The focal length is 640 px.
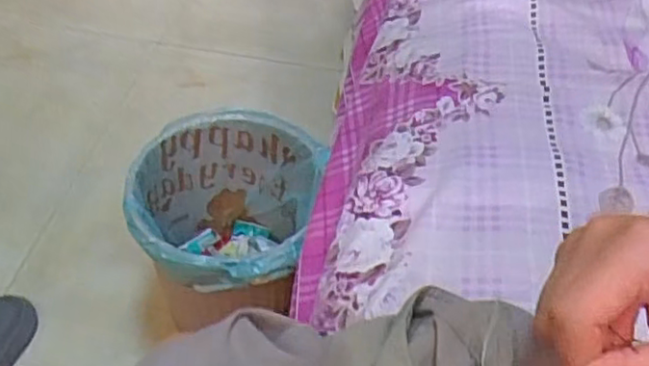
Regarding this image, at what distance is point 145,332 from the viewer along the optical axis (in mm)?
905

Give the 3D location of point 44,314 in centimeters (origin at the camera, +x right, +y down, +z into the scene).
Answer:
(-41.5, 19.5, 95.6)

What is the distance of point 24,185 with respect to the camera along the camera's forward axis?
1.11 meters

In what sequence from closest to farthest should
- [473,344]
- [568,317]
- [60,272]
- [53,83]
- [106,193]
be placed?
[568,317]
[473,344]
[60,272]
[106,193]
[53,83]

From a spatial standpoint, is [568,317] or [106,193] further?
[106,193]

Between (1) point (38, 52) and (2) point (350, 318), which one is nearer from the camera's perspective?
(2) point (350, 318)

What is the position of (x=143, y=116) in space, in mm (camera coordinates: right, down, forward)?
(-356, -132, 1270)

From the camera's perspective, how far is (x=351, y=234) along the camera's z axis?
0.59 metres

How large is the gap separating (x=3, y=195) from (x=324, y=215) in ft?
2.17

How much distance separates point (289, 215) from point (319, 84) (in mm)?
484

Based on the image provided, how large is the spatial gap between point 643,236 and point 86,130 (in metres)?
1.15

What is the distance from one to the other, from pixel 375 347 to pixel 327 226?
33.0cm

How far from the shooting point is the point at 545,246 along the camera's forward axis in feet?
1.77

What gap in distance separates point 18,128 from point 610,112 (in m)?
1.00

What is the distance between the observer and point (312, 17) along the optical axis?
151.6 cm

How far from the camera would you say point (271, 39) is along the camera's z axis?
1.41 meters

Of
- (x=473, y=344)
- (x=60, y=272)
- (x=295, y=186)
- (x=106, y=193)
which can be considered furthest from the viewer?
(x=106, y=193)

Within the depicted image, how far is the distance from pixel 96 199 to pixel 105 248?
0.13 meters

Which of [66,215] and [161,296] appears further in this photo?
[66,215]

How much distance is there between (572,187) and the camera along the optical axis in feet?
1.90

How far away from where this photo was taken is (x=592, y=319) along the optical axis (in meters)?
0.25

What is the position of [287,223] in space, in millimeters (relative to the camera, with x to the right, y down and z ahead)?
(-59, 65, 1016)

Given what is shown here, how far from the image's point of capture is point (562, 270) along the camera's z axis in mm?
278
